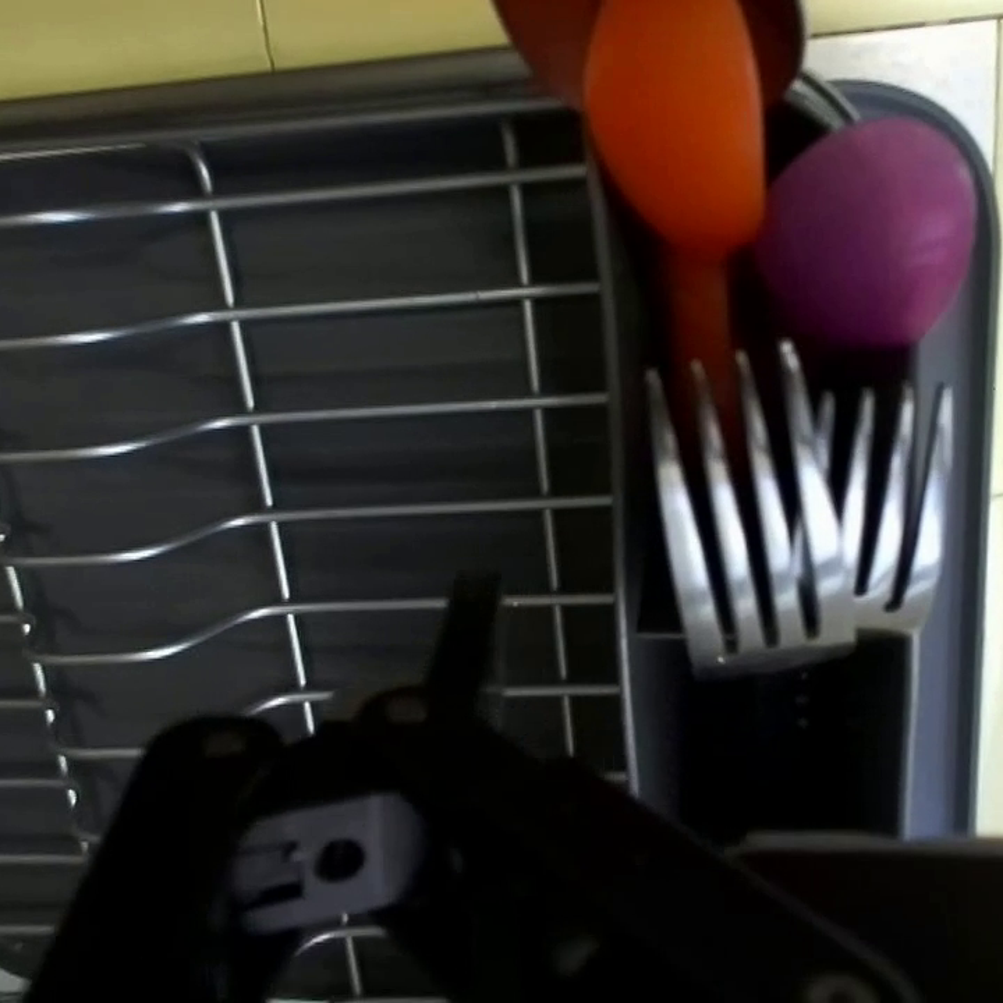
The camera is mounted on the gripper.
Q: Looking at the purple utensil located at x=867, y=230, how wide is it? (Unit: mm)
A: 32 mm.
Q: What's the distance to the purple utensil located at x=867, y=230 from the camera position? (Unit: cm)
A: 15.0 cm.
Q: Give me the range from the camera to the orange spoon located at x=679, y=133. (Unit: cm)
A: 14.8 cm.
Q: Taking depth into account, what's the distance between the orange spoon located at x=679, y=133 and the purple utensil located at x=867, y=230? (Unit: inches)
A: 1.2 in.
